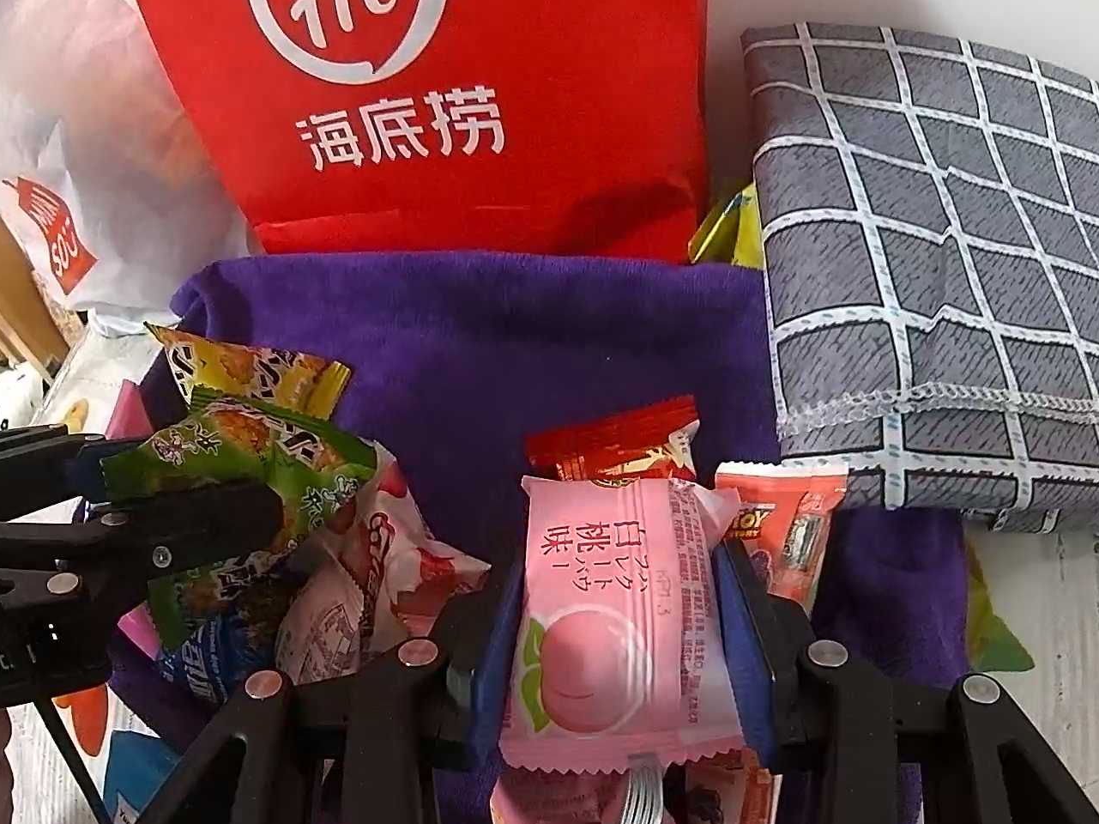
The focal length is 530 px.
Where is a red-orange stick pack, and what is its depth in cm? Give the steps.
Position in the image: (648, 439)
Edge pixels: (527, 440), (691, 438)
Size in the image = sqrt((691 - 527)**2 + (440 - 438)**2) = 164 px
True size ~ 5.1 cm
Depth = focal length * true size / size in the image = 530 * 5.1 / 164 = 16.5 cm
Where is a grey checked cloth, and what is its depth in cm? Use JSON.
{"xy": [1010, 281], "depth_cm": 14.6}
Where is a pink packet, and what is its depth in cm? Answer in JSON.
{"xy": [619, 668], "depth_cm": 9.1}
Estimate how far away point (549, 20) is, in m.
0.124
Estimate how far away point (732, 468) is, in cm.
14.4
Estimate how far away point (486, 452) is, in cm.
18.3
